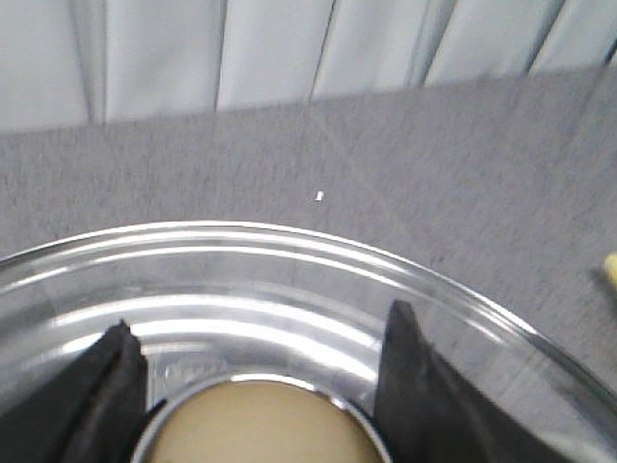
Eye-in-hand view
Ranking pixel 402,389 and pixel 396,215 by depth, the farther comes out as pixel 396,215.
In the comparison between pixel 20,173 and pixel 199,431, the closer to the camera is pixel 199,431.
The estimated depth of pixel 126,21 from the camera is 46.8 cm.
The 3D distance between pixel 199,431 and pixel 402,389 comes to 3.6 cm.
